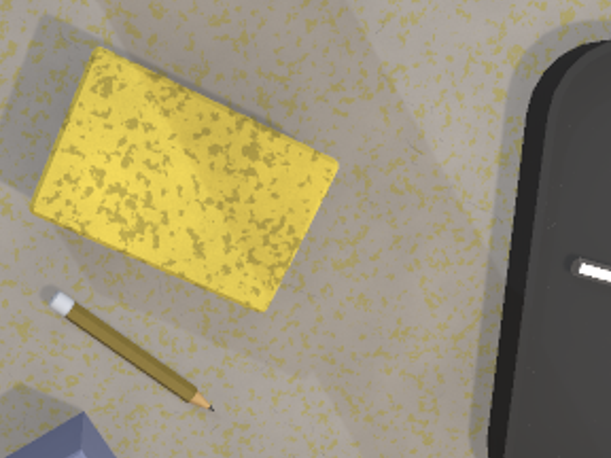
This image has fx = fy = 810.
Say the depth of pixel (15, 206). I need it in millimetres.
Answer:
349 millimetres
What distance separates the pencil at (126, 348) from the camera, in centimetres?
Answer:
36.3 centimetres
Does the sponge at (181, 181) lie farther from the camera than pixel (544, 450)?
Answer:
no
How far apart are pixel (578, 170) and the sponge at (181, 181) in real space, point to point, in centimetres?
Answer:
18.6 centimetres
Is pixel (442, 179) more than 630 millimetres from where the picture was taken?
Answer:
no
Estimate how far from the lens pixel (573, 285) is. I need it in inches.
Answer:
16.2 inches
